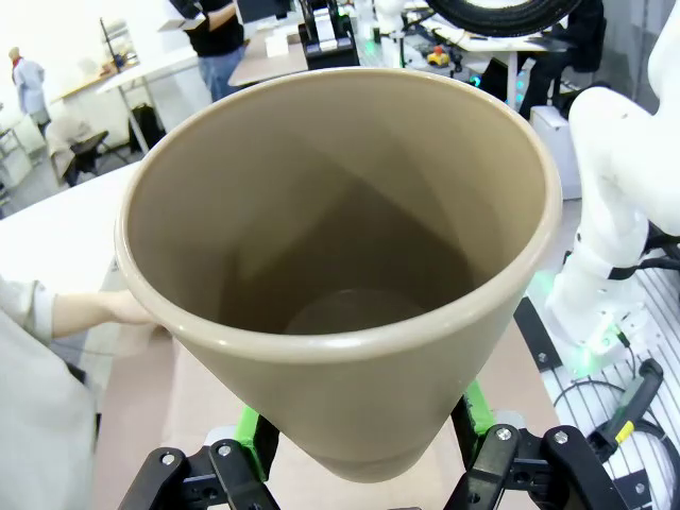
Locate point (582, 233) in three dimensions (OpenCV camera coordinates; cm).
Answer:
(36.0, -4.1, 49.6)

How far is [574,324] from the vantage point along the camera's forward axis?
563mm

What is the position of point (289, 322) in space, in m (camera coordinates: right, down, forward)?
(-0.019, 0.023, 0.145)

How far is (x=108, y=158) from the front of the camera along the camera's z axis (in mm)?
3201

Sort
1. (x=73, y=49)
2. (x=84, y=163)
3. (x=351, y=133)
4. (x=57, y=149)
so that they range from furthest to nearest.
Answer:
(x=73, y=49)
(x=84, y=163)
(x=57, y=149)
(x=351, y=133)

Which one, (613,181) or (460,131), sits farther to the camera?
(613,181)

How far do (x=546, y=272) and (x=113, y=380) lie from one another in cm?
79.4

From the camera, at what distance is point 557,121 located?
1.673 m

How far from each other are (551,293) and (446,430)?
37.9cm

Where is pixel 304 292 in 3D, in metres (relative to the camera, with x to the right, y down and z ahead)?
(-0.013, 0.012, 0.146)

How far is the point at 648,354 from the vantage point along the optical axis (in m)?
0.525

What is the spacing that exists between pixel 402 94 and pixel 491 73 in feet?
7.635

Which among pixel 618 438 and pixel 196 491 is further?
pixel 618 438

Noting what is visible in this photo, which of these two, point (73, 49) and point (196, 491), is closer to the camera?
point (196, 491)

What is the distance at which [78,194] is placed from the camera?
1006 mm

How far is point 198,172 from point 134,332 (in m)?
0.564

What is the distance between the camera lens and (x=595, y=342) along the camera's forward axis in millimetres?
544

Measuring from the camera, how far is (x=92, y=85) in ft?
9.456

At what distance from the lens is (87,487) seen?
389mm

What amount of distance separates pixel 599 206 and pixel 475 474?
0.507 m

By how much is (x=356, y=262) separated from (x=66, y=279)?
0.847 meters

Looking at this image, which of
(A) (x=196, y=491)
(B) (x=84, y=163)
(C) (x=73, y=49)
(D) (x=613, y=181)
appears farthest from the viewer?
(C) (x=73, y=49)

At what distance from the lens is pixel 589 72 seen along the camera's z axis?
178.8 cm
